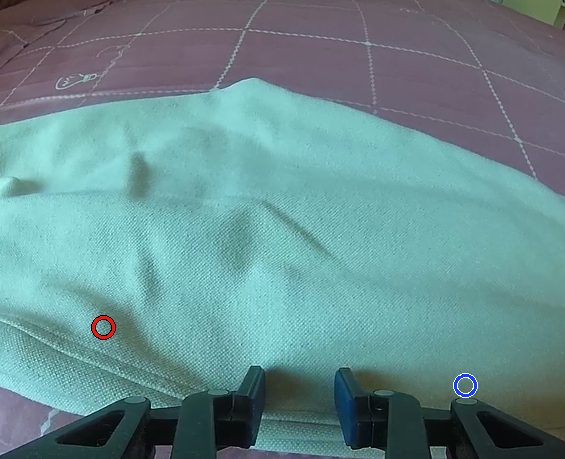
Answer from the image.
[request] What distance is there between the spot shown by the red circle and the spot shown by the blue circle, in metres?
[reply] 0.169
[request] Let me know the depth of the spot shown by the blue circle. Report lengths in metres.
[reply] 0.148
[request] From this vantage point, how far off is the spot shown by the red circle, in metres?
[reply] 0.155
